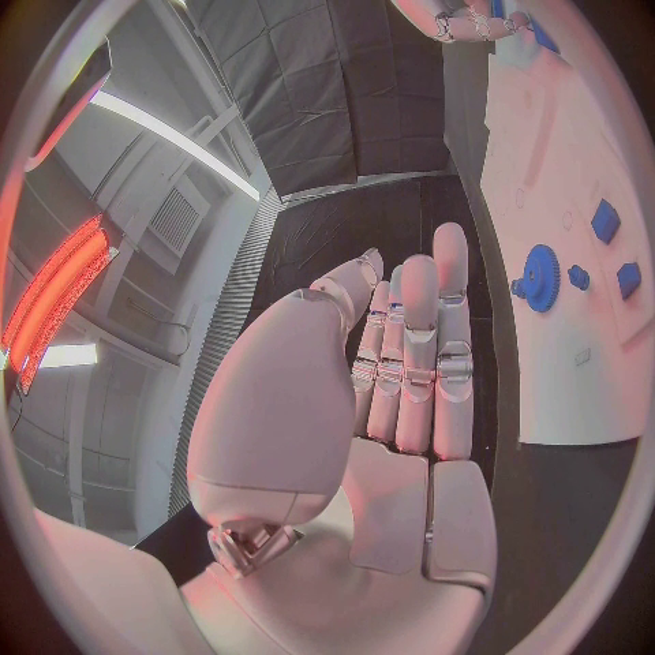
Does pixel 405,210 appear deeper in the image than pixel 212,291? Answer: No.
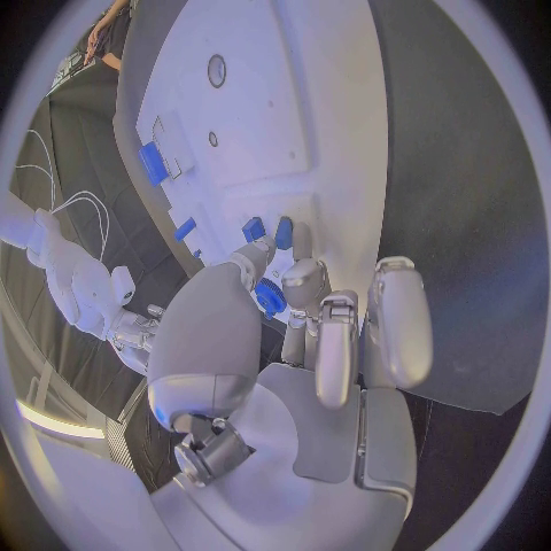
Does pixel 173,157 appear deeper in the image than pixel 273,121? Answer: Yes.
